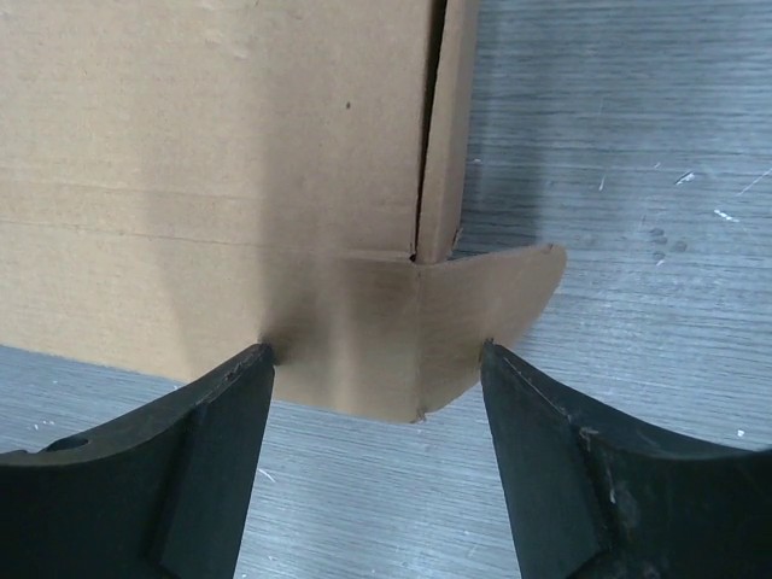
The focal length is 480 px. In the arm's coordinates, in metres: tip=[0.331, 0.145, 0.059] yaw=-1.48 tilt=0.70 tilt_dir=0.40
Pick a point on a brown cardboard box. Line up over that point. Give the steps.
Brown cardboard box: pixel (232, 174)
Going straight down, the gripper lands at: (372, 351)
Gap right in the image ≈ -0.036 m
Gap up in the image ≈ 0.055 m
Image right, in the arm's axes = (cos(yaw), sin(yaw)) = (cos(-1.48), sin(-1.48)) = (0.091, -0.996)
Image up, in the arm's axes = (-sin(yaw), cos(yaw)) = (0.996, 0.091)
Move = gap right * image right + gap up * image up = -0.036 * (0.091, -0.996) + 0.055 * (0.996, 0.091) = (0.052, 0.041) m
Goal = tip + move = (0.331, 0.145) + (0.052, 0.041) = (0.383, 0.186) m
Length of the move = sqrt(0.052^2 + 0.041^2) = 0.066 m
Lined up before moving (within 0.02 m)? 0.066 >= 0.02, so no
